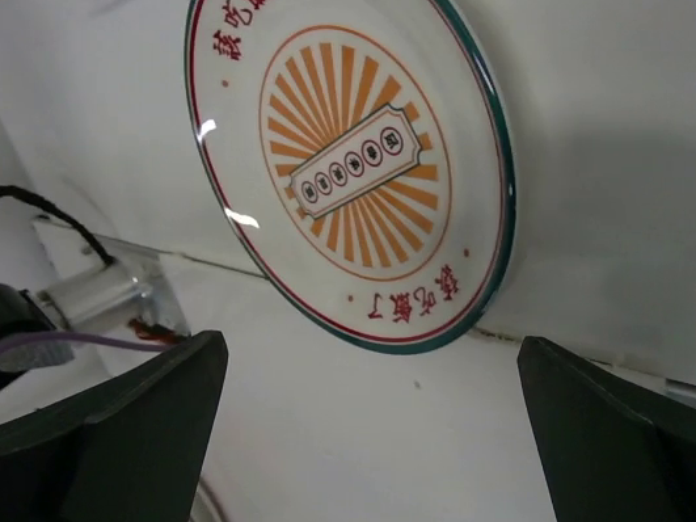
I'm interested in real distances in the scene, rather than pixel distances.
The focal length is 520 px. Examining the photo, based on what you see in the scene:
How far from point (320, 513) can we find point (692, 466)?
1.581ft

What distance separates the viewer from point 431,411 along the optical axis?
28.6 centimetres

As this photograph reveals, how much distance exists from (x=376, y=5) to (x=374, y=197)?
0.270 ft

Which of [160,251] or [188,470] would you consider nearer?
[188,470]

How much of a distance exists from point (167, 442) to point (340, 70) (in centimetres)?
16.8

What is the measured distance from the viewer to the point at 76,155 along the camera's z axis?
1.688 ft

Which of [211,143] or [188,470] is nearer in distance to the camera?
[188,470]

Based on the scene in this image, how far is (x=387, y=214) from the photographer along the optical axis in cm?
24.1

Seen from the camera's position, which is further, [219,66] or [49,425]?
[219,66]

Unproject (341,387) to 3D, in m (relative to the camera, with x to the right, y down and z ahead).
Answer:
(-0.004, 0.085, 0.347)

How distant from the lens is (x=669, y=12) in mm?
133

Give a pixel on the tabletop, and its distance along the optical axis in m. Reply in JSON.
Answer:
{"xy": [633, 76], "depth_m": 0.145}

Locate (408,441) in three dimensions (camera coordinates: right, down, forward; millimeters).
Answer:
(38, 113, 319)

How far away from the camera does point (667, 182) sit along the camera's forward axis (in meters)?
0.152

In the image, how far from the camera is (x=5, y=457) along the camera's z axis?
0.063m

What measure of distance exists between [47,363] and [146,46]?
0.297 metres

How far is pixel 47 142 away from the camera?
55.8 cm

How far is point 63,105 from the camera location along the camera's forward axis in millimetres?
477
